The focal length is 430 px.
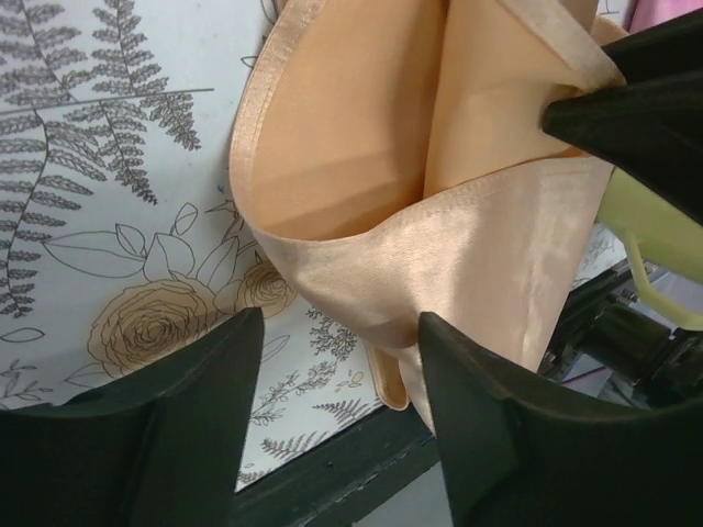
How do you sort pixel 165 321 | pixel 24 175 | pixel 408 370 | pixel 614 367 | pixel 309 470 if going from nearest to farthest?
pixel 24 175 < pixel 165 321 < pixel 408 370 < pixel 309 470 < pixel 614 367

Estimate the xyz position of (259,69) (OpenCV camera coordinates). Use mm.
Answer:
(-23, -55, 118)

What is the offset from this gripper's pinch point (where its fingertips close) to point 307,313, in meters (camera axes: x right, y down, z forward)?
(-0.014, 0.001, 0.030)

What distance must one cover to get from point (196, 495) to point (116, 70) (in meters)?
0.095

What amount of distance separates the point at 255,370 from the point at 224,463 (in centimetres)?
3.7

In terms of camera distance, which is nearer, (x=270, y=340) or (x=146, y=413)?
(x=146, y=413)

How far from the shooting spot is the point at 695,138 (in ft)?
0.404

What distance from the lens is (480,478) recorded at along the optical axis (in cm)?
8.1

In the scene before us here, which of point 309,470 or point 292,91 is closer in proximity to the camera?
point 292,91

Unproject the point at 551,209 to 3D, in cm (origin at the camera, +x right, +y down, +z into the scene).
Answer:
(8.3, -2.3, 17.1)

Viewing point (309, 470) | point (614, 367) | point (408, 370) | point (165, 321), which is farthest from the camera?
point (614, 367)

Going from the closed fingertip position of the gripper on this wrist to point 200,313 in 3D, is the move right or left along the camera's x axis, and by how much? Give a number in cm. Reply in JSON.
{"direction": "left", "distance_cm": 4.7}

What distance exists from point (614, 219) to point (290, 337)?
247 millimetres

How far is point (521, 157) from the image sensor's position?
0.491 feet

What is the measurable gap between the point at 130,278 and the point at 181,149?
0.041 metres

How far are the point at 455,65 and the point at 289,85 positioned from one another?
0.166 ft

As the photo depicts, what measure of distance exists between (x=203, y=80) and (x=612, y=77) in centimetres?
12.1

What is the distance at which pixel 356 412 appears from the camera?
245 millimetres

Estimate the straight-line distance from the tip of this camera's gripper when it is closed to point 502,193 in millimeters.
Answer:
73

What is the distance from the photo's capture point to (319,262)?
0.401 ft

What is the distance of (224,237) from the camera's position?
138 mm

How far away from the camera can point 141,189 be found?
0.378 ft

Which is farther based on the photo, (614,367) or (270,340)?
(614,367)

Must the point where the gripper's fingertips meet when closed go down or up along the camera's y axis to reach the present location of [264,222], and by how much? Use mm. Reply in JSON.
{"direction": "up", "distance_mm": 33}

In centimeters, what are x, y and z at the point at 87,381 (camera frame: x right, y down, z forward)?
(-8.0, 3.5, 13.3)

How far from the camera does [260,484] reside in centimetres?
22.2

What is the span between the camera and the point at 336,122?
0.452 ft
